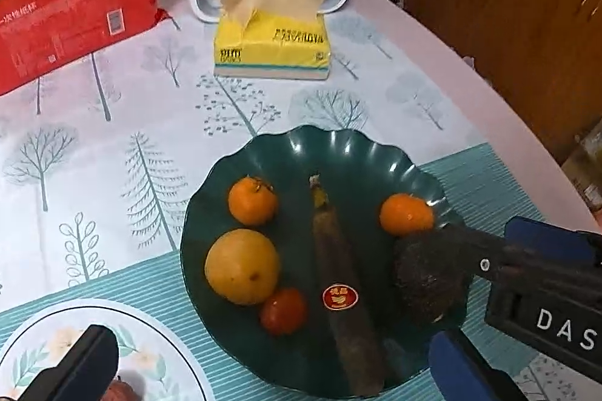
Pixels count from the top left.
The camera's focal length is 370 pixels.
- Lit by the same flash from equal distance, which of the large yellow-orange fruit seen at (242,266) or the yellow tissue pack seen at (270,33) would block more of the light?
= the yellow tissue pack
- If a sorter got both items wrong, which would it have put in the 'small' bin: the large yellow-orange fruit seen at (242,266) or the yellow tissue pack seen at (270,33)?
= the yellow tissue pack
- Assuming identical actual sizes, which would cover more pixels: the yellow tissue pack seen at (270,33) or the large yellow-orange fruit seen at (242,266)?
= the large yellow-orange fruit
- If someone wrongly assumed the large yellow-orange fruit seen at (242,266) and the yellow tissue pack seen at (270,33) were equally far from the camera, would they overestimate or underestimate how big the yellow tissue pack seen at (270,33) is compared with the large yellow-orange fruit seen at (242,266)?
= underestimate
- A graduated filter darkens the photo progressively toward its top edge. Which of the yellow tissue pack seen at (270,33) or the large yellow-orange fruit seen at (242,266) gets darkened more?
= the yellow tissue pack
